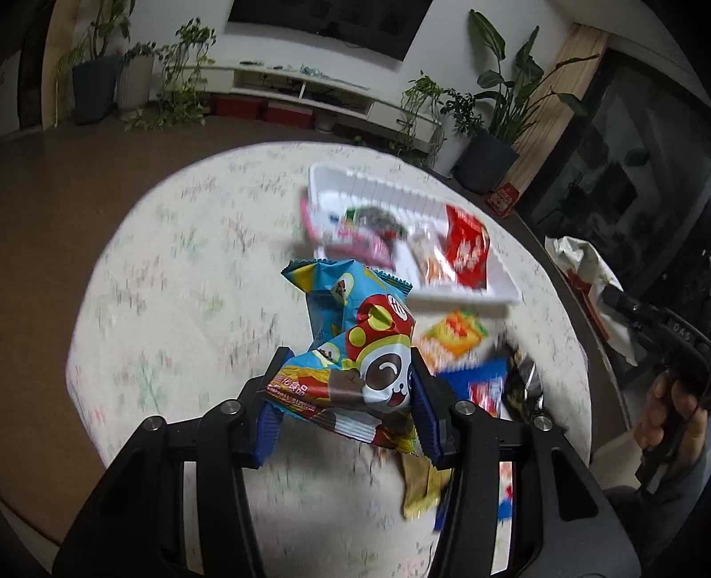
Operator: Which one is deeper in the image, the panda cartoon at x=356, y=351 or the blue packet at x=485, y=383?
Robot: The blue packet sits farther back.
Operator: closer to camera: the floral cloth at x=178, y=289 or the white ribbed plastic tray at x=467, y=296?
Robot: The closer one is the floral cloth.
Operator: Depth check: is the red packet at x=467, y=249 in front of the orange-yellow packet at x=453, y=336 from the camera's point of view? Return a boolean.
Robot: false
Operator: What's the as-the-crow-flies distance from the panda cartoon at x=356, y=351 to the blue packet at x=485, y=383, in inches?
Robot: It comes to 6.1 in.
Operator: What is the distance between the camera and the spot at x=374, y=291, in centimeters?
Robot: It's roughly 10.4 cm from the lens.
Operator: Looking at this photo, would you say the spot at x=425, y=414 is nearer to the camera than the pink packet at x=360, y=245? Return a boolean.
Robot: true
